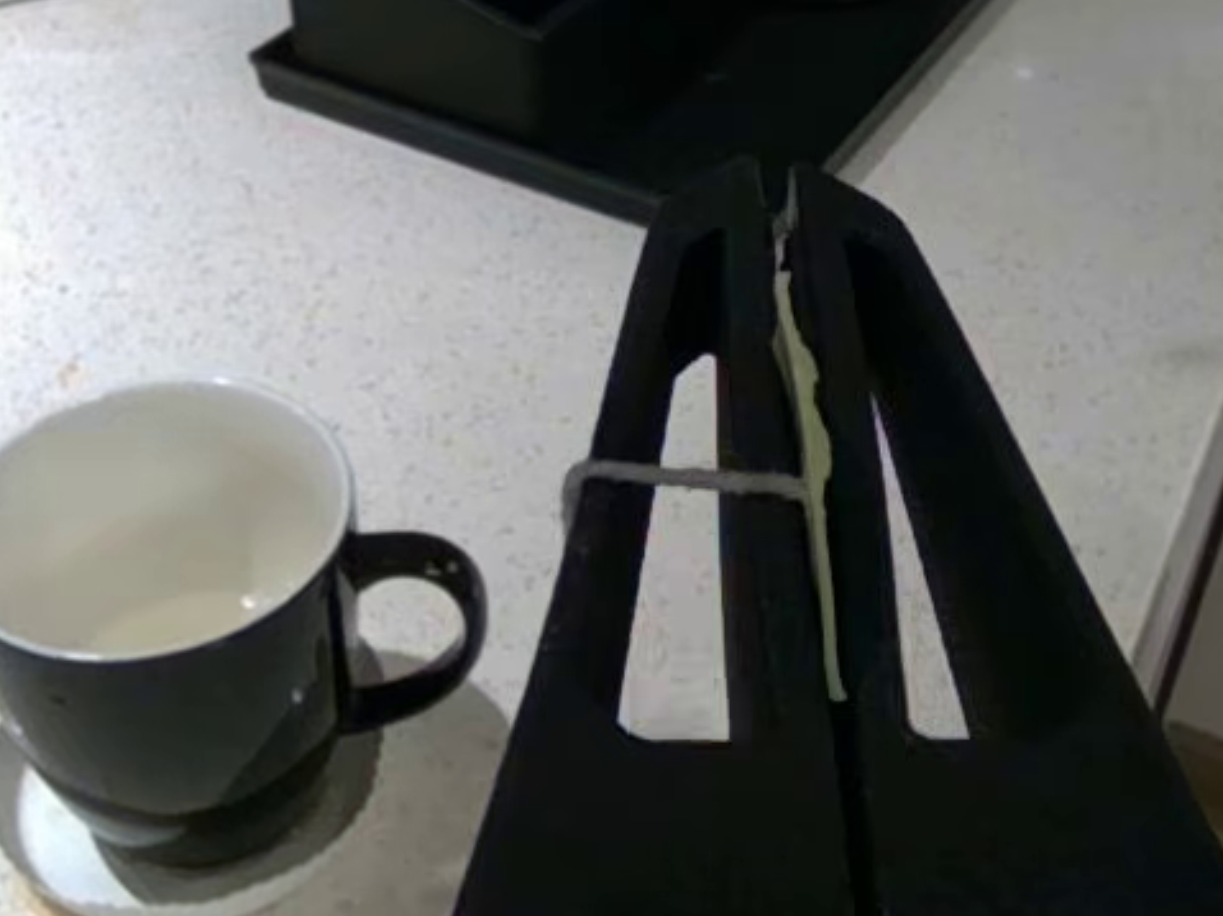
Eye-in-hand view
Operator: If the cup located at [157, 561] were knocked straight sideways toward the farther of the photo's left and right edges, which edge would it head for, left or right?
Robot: right
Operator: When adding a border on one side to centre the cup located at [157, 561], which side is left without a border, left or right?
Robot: right
